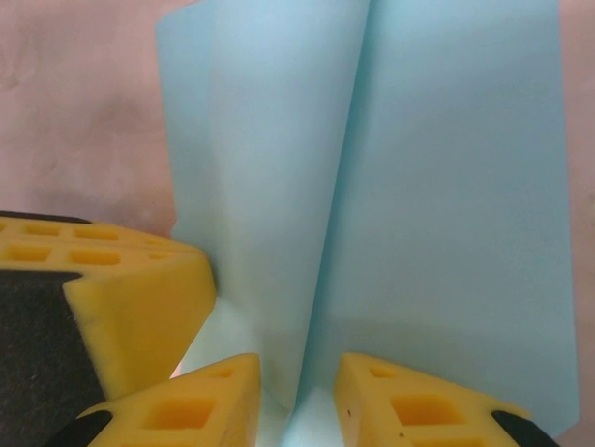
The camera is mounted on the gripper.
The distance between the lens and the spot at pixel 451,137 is 2.9 in.
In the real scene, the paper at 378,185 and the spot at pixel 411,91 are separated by 0.8 in, point to point.
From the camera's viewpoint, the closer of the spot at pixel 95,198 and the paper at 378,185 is the paper at 378,185.
